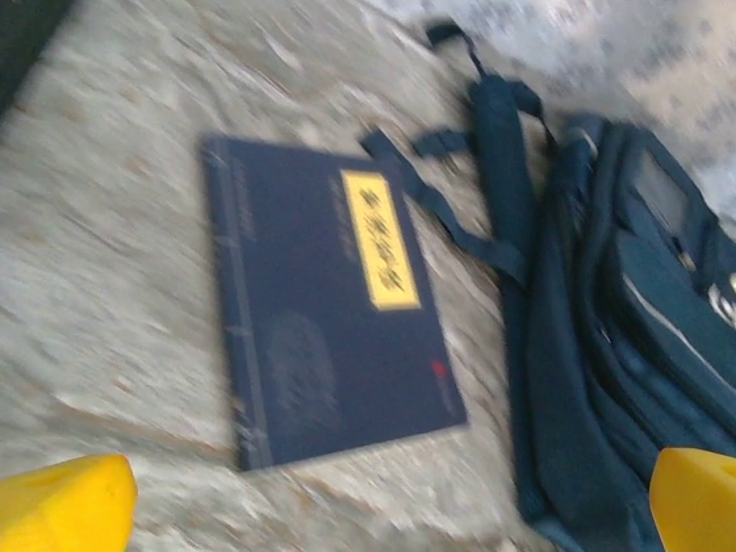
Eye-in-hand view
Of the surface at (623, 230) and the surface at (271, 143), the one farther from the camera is the surface at (623, 230).
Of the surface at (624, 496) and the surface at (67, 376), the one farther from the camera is the surface at (624, 496).
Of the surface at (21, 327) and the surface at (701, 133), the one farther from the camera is the surface at (701, 133).
